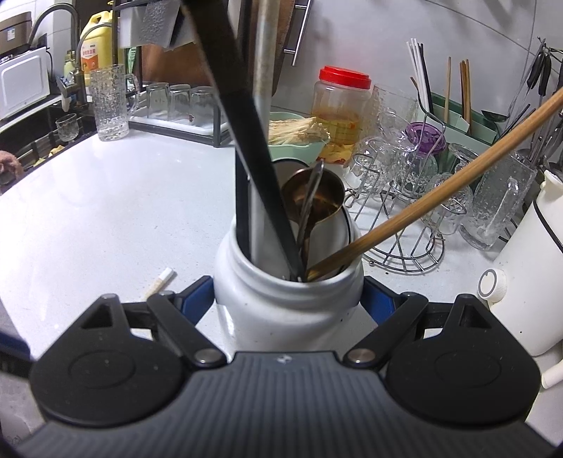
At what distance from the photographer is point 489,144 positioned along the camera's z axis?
30.5cm

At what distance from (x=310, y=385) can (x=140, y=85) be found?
654mm

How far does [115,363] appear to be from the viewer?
0.045 m

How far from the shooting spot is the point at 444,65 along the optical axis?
35.0 cm

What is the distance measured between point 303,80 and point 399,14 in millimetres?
240

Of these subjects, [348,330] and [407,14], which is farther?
[407,14]

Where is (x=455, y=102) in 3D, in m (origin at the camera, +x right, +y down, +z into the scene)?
(0.307, -0.206, 0.364)

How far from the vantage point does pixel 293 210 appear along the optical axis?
0.099 meters

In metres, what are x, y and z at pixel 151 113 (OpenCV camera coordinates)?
(-0.301, -0.233, 0.501)

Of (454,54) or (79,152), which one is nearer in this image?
(454,54)

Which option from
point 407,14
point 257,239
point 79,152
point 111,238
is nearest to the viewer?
point 257,239

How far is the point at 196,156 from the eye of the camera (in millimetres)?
412

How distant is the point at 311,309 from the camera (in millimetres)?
100

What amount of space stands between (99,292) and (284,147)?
282 mm

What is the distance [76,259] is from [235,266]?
242 mm

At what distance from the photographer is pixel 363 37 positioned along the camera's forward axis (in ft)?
1.256

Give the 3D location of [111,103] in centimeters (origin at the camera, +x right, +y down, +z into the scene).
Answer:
(-34.6, -22.5, 40.0)

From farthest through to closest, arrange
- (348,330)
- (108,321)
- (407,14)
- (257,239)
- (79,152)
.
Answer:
(79,152), (407,14), (348,330), (257,239), (108,321)

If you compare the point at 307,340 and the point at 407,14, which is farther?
the point at 407,14

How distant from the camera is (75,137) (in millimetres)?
521

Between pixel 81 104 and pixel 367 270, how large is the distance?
0.952 metres

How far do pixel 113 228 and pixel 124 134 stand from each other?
0.296 meters

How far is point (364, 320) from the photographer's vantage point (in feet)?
0.675
